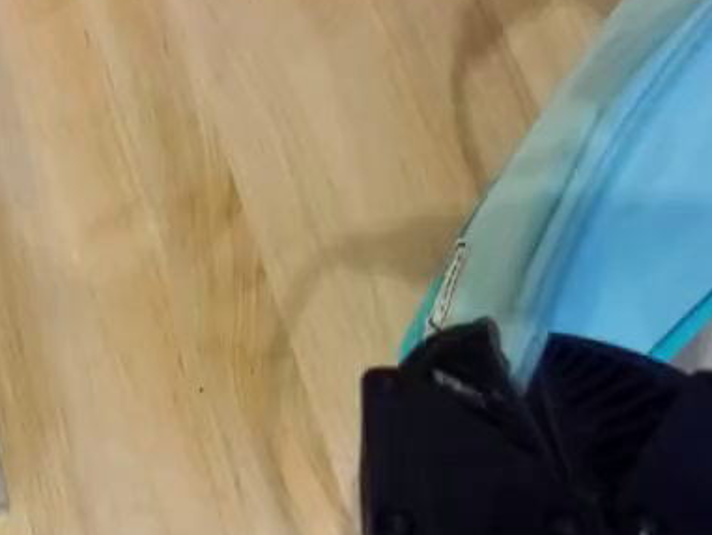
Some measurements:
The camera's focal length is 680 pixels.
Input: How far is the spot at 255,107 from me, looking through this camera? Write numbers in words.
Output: thirty-three centimetres
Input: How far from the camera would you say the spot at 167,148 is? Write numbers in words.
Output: thirty-five centimetres
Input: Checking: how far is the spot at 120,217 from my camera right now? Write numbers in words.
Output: thirty-five centimetres
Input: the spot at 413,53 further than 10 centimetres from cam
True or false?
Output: true
